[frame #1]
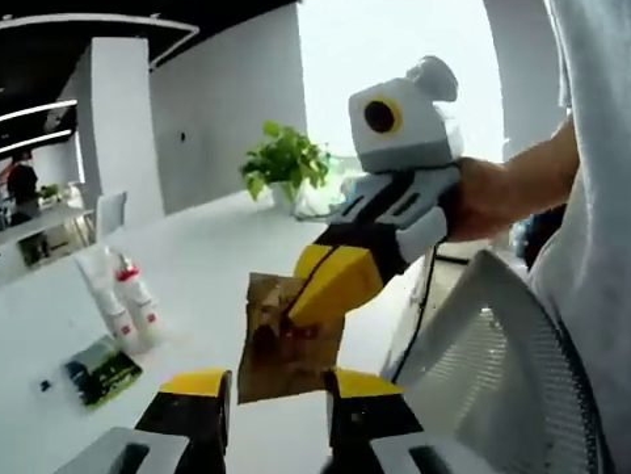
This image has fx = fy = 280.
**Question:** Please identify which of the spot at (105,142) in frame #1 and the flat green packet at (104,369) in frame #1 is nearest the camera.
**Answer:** the flat green packet at (104,369) in frame #1

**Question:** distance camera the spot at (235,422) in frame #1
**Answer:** around 0.26 metres

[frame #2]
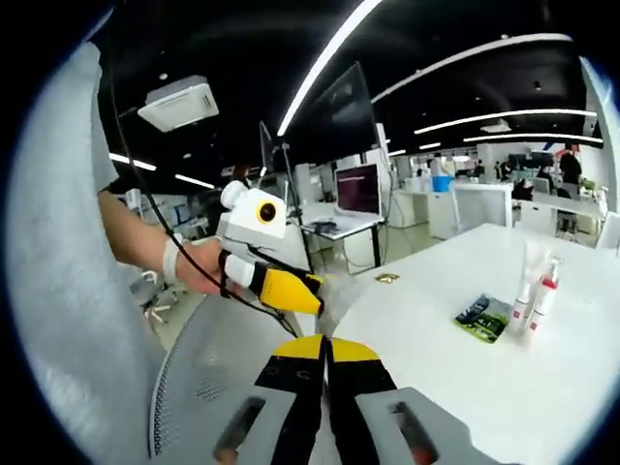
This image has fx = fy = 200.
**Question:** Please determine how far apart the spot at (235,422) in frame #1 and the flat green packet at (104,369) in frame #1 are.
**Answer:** around 0.24 metres

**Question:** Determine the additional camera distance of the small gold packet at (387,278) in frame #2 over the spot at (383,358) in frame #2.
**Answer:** around 0.29 metres

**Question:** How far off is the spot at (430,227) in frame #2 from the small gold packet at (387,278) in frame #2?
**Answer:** around 2.75 metres

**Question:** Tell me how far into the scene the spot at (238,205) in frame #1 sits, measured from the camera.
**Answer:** around 1.35 metres

